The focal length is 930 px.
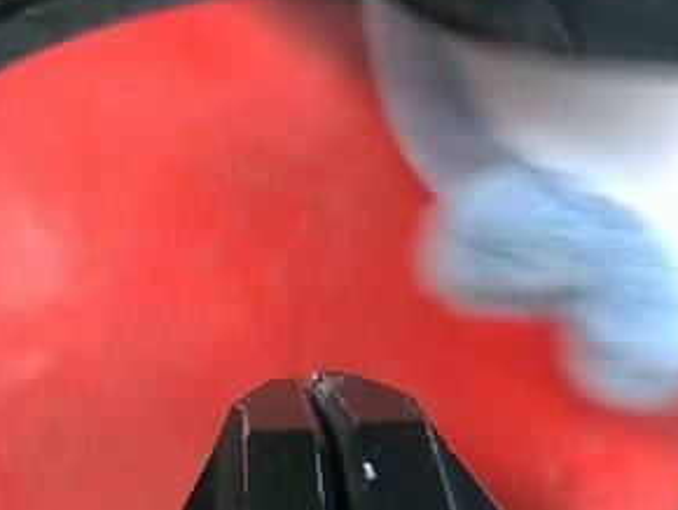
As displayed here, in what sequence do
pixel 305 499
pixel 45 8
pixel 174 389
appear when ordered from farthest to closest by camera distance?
pixel 45 8, pixel 174 389, pixel 305 499

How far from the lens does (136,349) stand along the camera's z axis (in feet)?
0.448

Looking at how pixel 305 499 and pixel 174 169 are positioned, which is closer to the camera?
pixel 305 499

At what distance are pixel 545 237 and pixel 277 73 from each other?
66 mm

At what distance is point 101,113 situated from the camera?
0.164 meters

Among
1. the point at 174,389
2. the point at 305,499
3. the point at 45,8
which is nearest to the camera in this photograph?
the point at 305,499

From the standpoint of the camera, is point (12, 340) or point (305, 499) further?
point (12, 340)

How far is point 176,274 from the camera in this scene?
14.5cm

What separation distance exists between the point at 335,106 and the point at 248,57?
21 mm

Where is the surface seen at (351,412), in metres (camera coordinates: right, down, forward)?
(0.001, 0.014, 0.081)

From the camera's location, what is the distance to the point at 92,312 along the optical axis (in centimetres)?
14.0

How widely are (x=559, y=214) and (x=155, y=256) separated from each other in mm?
61

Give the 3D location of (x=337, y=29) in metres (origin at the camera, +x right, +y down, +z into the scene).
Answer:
(-0.001, -0.043, 0.183)

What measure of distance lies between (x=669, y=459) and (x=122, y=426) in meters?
0.077

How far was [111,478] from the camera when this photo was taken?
124 mm

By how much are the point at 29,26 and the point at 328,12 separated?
5.8cm

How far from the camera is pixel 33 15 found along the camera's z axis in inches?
6.93

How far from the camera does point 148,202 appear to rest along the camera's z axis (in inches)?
6.05

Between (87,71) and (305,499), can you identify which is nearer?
(305,499)

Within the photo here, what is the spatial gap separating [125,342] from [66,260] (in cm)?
1.9

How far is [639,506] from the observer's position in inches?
5.17

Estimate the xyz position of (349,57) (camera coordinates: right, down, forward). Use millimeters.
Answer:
(2, -37, 178)

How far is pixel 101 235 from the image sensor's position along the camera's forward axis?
0.489 feet
